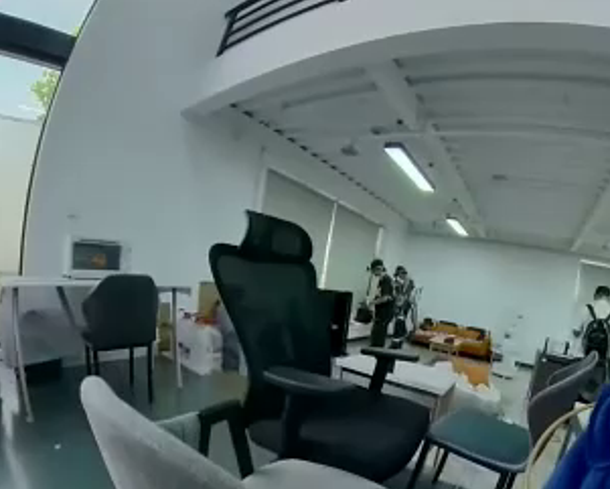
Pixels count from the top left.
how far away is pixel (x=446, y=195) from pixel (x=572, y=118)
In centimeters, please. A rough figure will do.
265 centimeters
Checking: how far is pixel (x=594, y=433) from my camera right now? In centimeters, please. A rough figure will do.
14 centimeters
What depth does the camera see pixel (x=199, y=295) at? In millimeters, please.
3293 millimeters
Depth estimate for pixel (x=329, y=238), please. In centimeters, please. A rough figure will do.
501 centimeters
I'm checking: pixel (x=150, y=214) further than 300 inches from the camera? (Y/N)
N
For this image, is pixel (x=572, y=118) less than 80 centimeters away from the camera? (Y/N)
N
